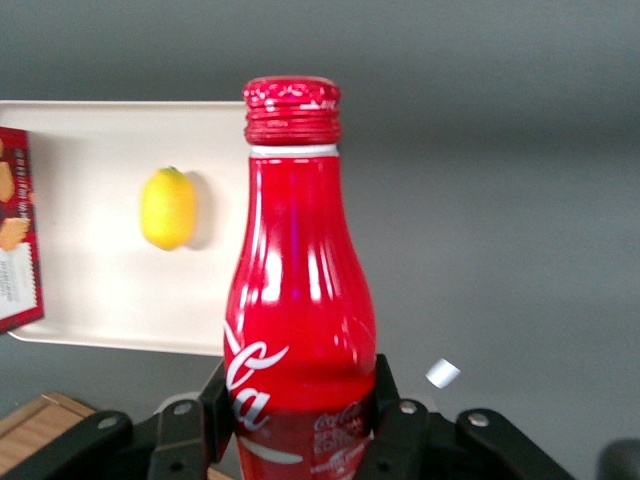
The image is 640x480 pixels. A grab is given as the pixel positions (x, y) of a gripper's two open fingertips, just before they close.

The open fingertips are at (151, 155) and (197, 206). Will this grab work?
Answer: No

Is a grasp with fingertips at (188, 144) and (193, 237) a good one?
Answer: No

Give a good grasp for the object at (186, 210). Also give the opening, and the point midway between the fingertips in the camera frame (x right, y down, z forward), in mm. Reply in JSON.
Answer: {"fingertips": [[131, 210], [215, 211]], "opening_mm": 87, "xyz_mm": [-149, -29, 378]}

